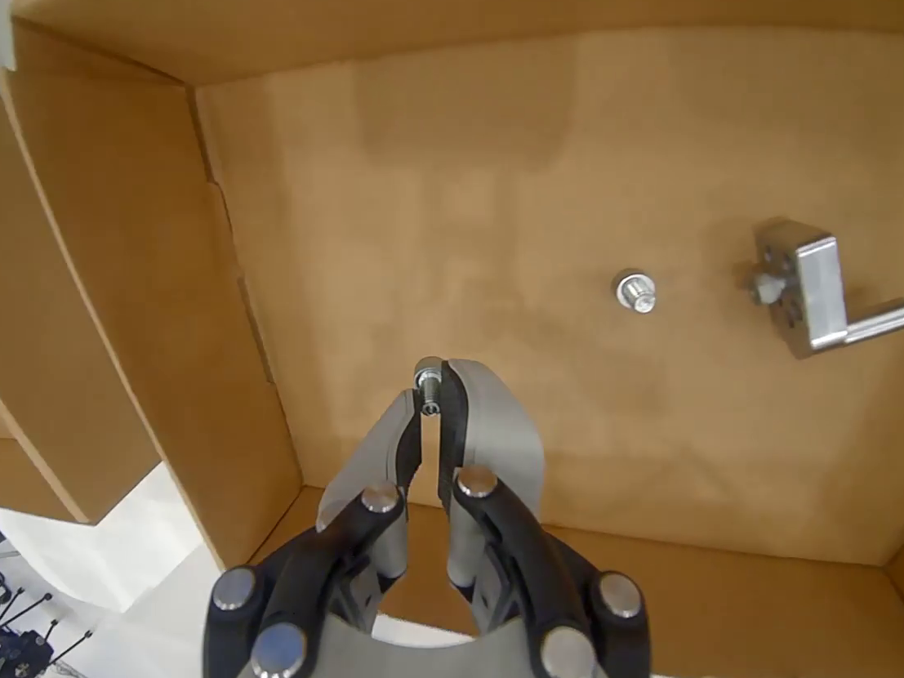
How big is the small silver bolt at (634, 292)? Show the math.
Real span ~ 1.3 cm
Endpoints: (634, 270), (634, 310)
Span in the image = 310 - 270 = 40 px
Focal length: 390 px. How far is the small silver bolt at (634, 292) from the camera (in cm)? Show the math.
Distance from the camera = focal length * real span / span in the image = 390 * 1.3 / 40 = 12.7 cm
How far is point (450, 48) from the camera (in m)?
0.119
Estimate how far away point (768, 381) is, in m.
0.143
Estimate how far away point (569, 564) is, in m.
0.078
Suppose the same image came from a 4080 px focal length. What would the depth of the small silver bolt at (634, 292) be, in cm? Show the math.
Distance from the camera = focal length * real span / span in the image = 4080 * 1.3 / 40 = 132.6 cm
